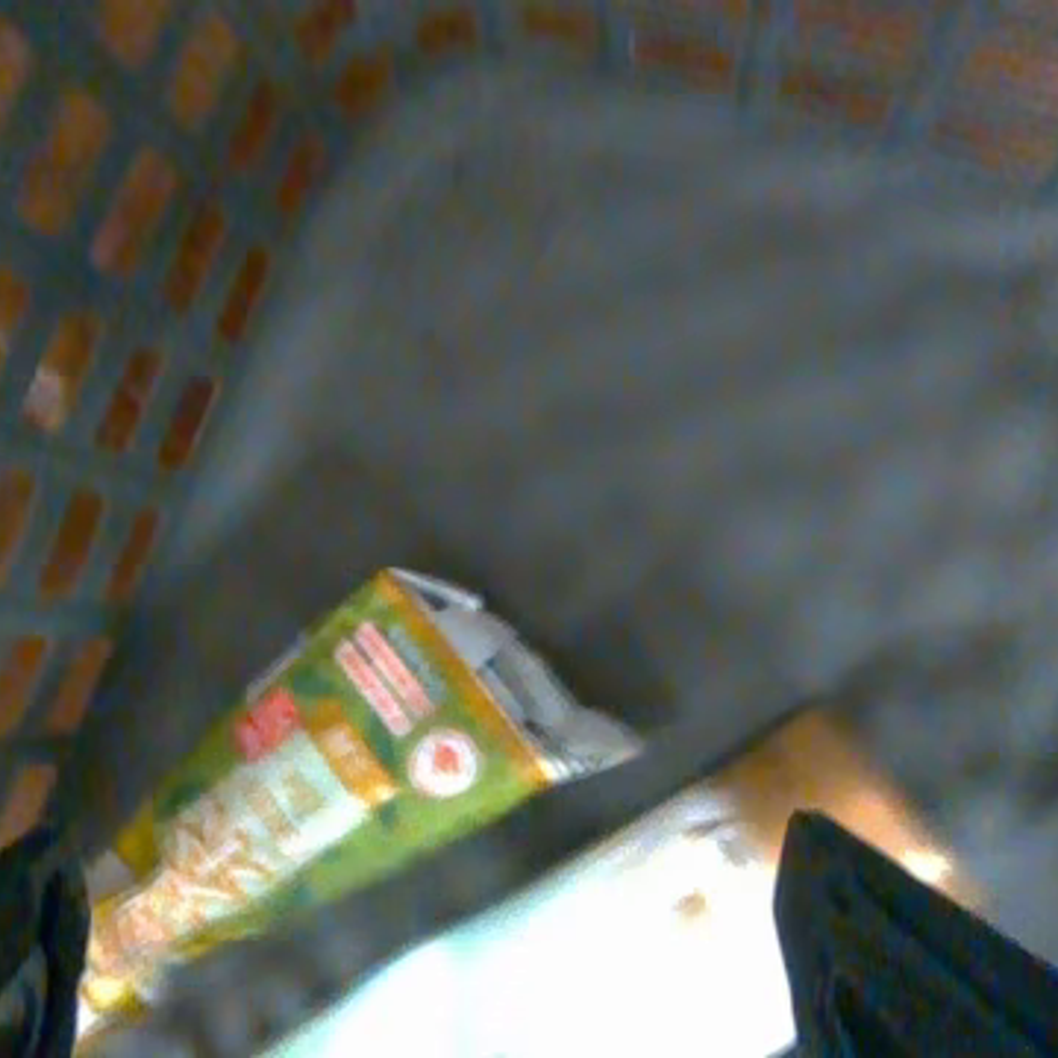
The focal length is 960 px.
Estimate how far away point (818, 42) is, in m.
0.201
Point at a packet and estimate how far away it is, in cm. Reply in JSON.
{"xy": [407, 724], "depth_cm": 20.0}
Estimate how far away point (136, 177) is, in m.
0.195
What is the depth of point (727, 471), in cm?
22.8
